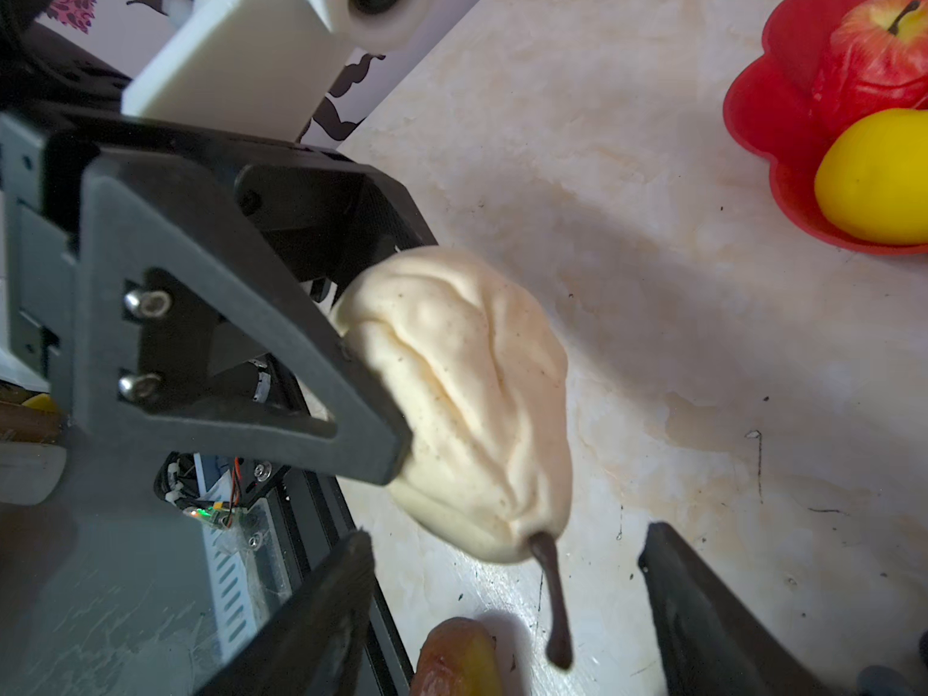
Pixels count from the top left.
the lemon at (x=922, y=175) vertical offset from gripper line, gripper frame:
6.2 centimetres up.
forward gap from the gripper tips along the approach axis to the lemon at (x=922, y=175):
12.4 centimetres.
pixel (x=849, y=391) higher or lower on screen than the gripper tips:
Higher.
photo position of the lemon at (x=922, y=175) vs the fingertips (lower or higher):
Higher.
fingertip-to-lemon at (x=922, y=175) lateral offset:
18.0 centimetres to the right.
